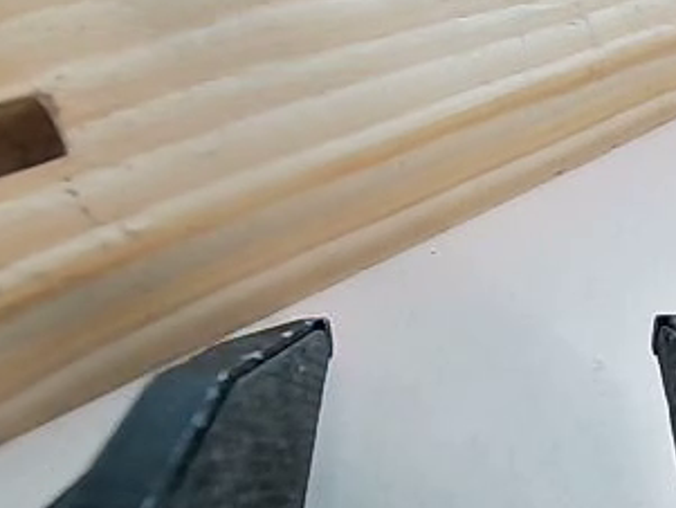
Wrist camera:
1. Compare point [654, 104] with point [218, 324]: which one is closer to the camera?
Point [218, 324].
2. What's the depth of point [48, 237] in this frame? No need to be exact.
About 10 centimeters.
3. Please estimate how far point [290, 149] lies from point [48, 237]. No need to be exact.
About 4 centimeters.
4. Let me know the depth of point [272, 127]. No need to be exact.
About 12 centimeters.
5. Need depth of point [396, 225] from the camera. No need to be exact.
About 13 centimeters.
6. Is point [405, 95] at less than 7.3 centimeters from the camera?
No.
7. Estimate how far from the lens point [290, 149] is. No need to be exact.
About 11 centimeters.
